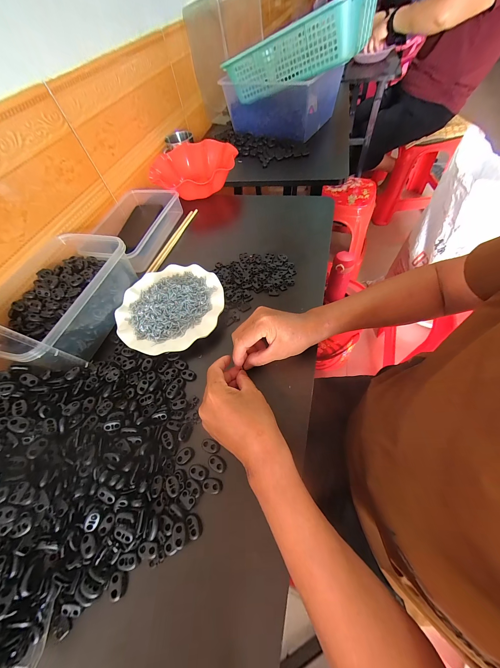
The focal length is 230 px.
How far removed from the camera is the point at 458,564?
17.4 centimetres

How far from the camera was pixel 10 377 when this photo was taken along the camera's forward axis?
290mm

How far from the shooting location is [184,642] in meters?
0.215

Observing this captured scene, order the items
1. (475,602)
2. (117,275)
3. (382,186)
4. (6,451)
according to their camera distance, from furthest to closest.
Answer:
(382,186)
(117,275)
(6,451)
(475,602)

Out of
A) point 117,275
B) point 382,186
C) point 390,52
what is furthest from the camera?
point 382,186

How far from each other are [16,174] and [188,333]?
0.386 metres

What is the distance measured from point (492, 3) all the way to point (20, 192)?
1.608 metres

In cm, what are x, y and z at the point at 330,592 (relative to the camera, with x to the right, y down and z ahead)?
(6.2, 19.7, 18.4)

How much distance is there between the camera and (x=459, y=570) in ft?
0.564

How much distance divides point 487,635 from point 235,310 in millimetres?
378

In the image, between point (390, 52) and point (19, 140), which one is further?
point (390, 52)

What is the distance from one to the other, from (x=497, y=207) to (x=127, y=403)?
102.2cm

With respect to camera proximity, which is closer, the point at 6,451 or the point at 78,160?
the point at 6,451

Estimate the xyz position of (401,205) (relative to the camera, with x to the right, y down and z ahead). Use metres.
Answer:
(0.909, -0.772, 1.405)

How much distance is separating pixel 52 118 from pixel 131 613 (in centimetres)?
72.7

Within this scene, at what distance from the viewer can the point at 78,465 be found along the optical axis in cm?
26.5

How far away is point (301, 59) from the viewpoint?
1.792 ft

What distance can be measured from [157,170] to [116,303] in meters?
0.447

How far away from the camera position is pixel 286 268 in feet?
1.431

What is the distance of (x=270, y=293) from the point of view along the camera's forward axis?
410 mm

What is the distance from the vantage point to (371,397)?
35.6cm

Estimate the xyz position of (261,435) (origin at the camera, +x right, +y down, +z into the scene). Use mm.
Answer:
(11, 102, 236)

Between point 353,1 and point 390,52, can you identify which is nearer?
point 353,1
